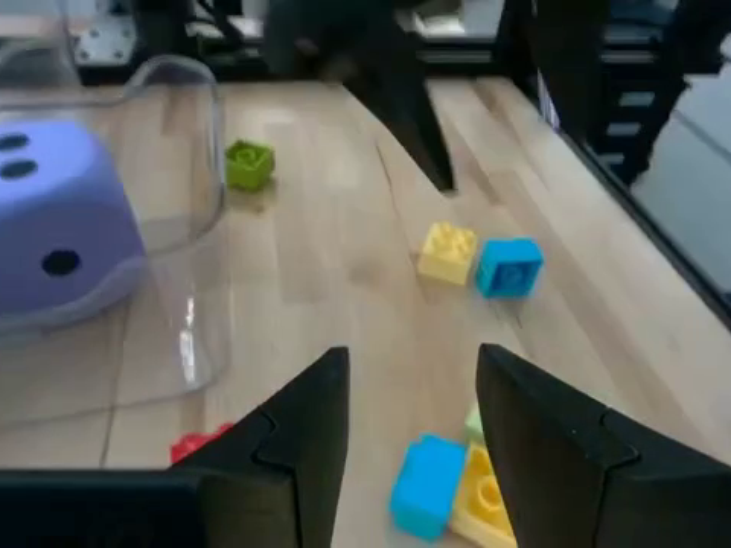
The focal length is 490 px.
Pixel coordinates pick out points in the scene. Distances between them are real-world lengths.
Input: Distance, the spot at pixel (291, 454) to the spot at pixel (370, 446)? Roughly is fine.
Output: A string stretched from the spot at pixel (291, 454) to the spot at pixel (370, 446) would measure 0.19 m.
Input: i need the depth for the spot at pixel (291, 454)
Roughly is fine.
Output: Relative to the camera, the spot at pixel (291, 454) sits at a depth of 0.06 m.
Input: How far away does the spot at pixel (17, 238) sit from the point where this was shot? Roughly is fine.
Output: The spot at pixel (17, 238) is at a depth of 0.23 m.
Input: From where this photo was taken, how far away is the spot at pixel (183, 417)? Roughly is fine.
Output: The camera depth at the spot at pixel (183, 417) is 0.24 m.
